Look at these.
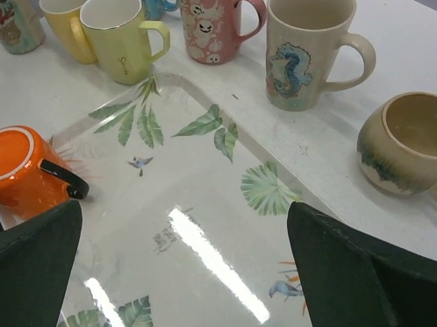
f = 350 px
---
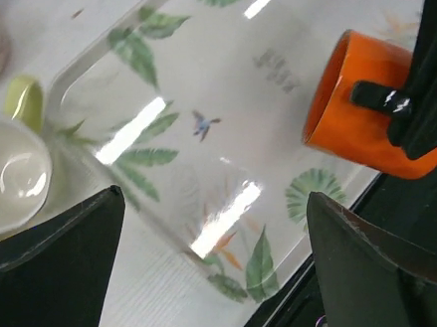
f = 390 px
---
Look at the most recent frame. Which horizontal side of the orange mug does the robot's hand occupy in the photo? left
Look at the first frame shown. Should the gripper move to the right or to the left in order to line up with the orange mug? left
